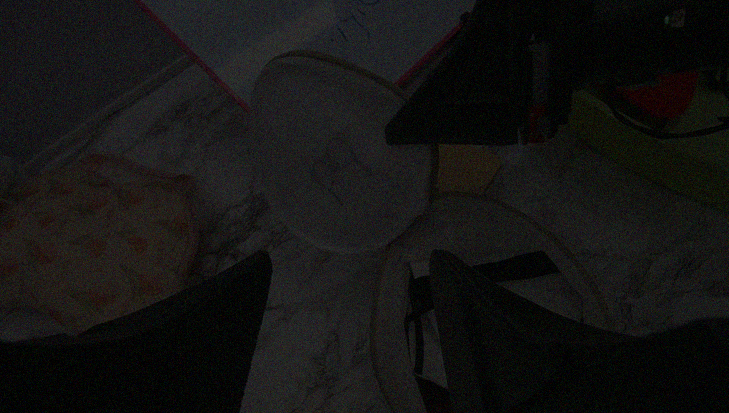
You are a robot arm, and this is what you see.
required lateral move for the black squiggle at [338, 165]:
Left
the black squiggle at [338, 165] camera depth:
271 mm
